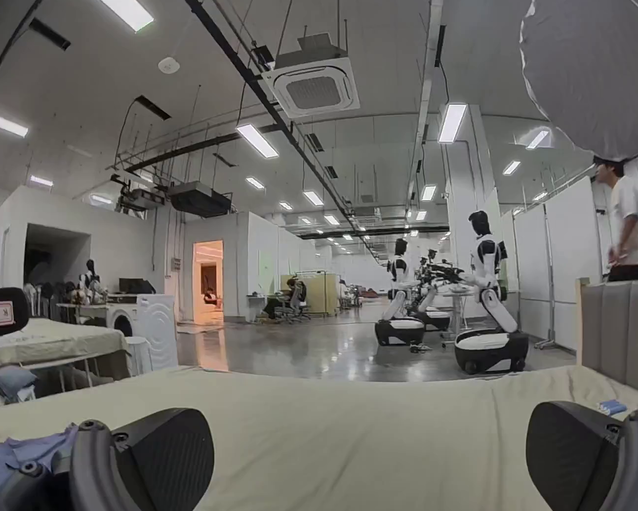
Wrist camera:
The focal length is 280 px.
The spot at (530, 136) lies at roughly five hundred ninety-four centimetres from the camera.
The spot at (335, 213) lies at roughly nine hundred twenty-three centimetres from the camera.
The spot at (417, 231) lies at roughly eight hundred four centimetres from the camera.
